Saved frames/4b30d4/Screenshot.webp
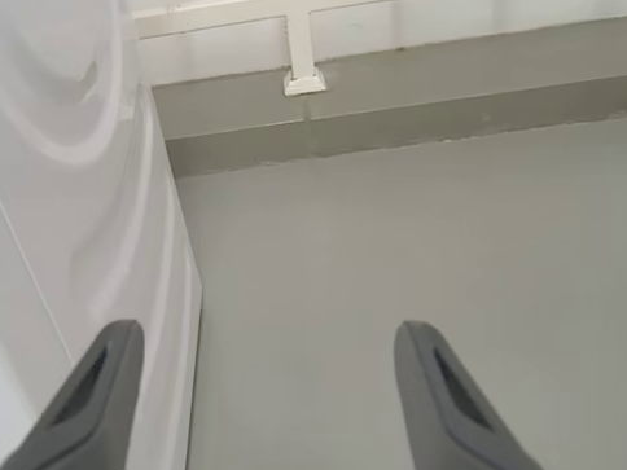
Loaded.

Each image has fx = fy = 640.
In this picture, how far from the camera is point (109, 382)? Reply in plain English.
I'd say 3.4 in.
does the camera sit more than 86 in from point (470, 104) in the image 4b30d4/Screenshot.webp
No.
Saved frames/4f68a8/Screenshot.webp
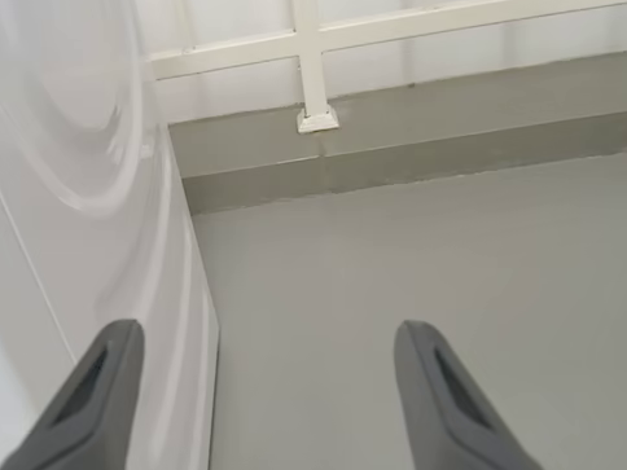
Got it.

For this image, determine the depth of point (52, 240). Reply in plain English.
About 12.9 in from the camera.
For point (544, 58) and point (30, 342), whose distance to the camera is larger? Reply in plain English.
Point (544, 58).
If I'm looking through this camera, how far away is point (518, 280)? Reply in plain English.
Estimated at 32.5 in.
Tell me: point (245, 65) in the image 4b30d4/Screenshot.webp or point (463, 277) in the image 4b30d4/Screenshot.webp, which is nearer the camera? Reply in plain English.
Point (463, 277) in the image 4b30d4/Screenshot.webp, it seems.
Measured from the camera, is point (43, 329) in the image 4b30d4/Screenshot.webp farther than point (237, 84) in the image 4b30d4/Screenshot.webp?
No.
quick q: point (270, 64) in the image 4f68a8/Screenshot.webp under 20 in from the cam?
No.
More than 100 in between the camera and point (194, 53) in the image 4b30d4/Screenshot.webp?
No.
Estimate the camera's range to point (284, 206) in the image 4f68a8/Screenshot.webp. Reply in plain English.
About 40.8 in.
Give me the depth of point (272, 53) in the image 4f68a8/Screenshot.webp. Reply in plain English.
I'd say 39.7 in.
